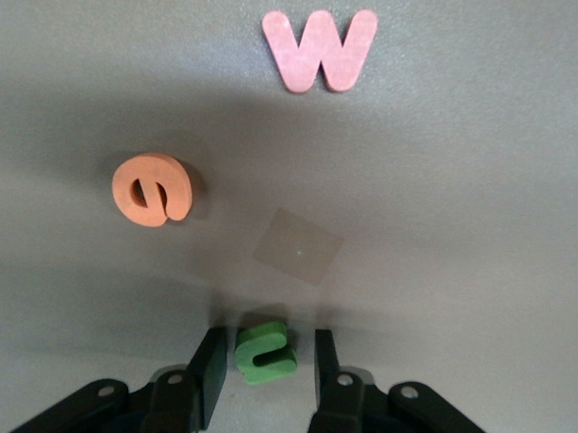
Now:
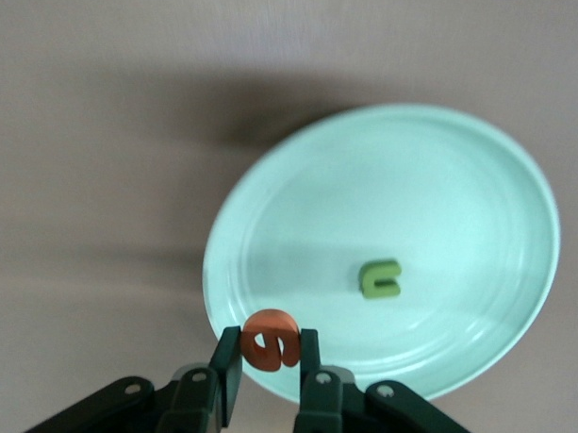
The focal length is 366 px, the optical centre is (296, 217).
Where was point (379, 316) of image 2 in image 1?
out of view
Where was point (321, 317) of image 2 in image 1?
out of view
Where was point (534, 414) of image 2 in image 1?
out of view
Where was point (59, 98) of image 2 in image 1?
out of view
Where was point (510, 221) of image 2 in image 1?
out of view
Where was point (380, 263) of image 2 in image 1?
out of view
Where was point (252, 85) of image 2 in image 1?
out of view
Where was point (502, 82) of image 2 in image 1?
out of view
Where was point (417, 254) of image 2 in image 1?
out of view
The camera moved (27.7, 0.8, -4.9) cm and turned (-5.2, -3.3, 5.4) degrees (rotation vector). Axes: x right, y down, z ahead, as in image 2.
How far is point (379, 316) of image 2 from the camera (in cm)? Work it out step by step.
In image 1: out of view, so can't triangulate
Depth: about 23.8 cm
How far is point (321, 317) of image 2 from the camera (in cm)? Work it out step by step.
In image 1: out of view, so can't triangulate
Depth: about 23.5 cm
